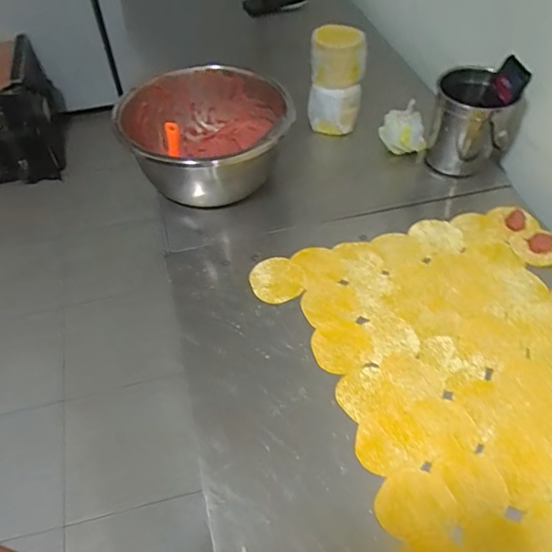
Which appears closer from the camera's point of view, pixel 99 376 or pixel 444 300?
pixel 444 300

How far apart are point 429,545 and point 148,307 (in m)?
1.408

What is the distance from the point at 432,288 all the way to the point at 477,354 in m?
0.122

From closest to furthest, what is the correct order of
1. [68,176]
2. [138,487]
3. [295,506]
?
[295,506], [138,487], [68,176]

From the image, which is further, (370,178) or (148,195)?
(148,195)

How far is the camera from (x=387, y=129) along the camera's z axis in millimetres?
907

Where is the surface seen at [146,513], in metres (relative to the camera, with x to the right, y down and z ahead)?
(-0.364, 0.665, 1.247)

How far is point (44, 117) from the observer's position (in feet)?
7.225

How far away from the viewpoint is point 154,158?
29.71 inches

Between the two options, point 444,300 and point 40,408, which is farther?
point 40,408

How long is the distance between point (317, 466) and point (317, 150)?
0.632m

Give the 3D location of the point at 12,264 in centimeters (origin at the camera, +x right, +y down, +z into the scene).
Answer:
(-106.2, -3.9, 191.7)

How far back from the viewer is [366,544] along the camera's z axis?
0.475m

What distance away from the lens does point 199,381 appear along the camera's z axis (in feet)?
2.011

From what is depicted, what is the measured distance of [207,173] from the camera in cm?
78.2

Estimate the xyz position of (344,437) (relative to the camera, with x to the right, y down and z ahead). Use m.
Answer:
(0.082, 0.194, 0.552)

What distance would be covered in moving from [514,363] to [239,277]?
0.397 metres

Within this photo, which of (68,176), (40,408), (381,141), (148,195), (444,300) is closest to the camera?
(444,300)

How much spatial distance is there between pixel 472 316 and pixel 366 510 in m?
0.320

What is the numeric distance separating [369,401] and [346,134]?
0.563 m

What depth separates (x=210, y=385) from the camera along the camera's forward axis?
60.7 cm

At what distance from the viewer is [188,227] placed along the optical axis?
80.4 centimetres

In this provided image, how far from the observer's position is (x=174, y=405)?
1.466m
